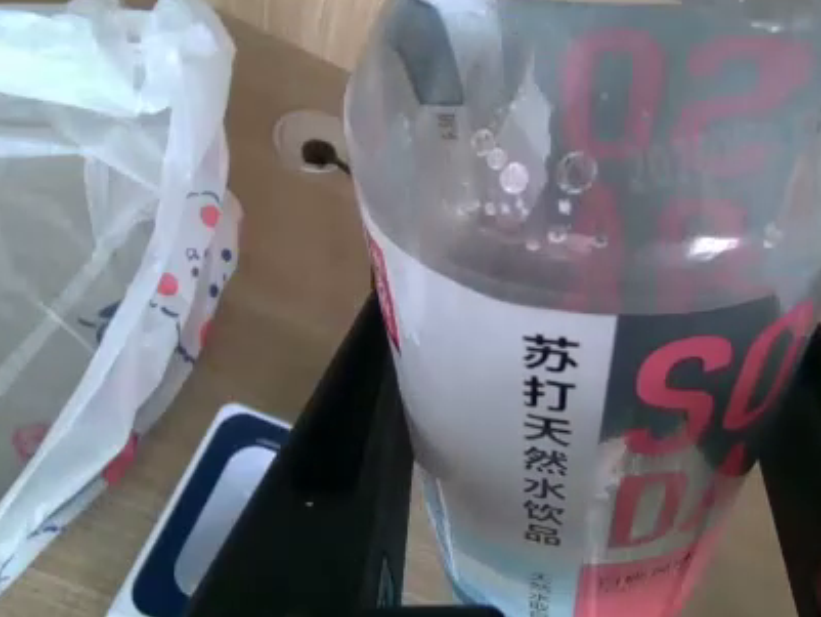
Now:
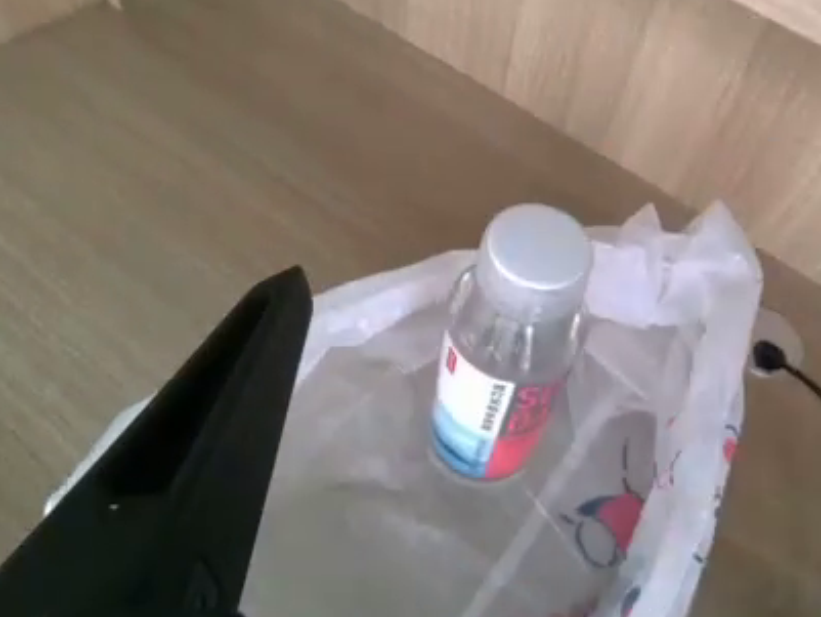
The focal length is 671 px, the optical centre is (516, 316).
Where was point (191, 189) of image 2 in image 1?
out of view
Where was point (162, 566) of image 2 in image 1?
on the gripper
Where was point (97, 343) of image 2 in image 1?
out of view
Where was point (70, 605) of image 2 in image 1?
on the gripper
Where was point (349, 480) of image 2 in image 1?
out of view
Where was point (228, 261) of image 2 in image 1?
out of view
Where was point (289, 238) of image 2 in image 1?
out of view
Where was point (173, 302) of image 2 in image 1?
out of view
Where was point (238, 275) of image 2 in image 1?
out of view
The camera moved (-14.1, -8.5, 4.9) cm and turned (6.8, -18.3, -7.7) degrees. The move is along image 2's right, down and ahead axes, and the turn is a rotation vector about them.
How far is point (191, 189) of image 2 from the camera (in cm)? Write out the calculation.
Same point in image 1: out of view, so can't triangulate
Depth ≈ 38.9 cm
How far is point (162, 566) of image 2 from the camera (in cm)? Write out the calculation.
Same point in image 1: it moves with the camera, so can't triangulate
Depth ≈ 7.0 cm
